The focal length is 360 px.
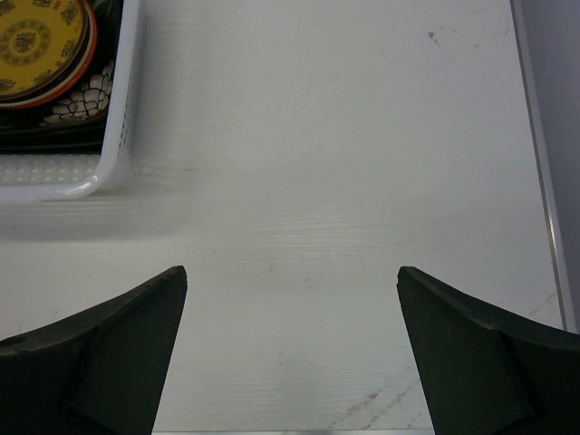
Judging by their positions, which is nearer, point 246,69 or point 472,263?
point 472,263

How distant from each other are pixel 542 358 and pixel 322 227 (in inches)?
12.75

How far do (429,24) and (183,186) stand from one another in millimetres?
359

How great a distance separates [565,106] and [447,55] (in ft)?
0.482

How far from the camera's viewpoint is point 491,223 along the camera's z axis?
38.8cm

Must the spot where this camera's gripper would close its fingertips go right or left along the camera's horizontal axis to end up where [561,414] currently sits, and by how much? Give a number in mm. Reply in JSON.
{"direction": "right", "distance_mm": 49}

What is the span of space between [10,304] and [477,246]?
19.71 inches

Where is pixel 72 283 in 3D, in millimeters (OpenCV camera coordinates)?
(-236, 67, 376)

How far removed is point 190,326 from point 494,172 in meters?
0.372

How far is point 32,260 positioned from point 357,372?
36.5 cm

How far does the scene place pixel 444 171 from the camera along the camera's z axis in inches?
15.73

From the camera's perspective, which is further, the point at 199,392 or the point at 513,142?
the point at 513,142

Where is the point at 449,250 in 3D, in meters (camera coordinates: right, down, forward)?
(0.167, 0.033, 0.381)

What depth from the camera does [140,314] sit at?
4.17 inches

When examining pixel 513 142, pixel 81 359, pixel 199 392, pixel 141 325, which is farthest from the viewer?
pixel 513 142

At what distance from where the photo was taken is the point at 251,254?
38.1 cm

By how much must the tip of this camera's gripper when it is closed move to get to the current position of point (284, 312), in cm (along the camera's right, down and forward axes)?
(-0.9, 7.2, 22.0)

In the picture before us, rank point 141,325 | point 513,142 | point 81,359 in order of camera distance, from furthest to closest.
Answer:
point 513,142, point 141,325, point 81,359

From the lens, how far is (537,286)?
374mm

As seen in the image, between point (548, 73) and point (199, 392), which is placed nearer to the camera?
point (199, 392)

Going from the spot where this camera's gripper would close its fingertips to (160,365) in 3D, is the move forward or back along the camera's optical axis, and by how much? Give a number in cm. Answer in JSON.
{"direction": "back", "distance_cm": 2.7}

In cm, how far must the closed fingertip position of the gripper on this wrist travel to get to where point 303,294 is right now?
23.1

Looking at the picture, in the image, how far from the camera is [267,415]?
349 millimetres

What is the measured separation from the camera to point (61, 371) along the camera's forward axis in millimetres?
70

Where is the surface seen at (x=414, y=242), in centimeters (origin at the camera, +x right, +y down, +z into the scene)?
(12.9, 2.4, 38.3)

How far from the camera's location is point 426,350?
0.389 ft

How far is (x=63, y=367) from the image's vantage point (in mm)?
71
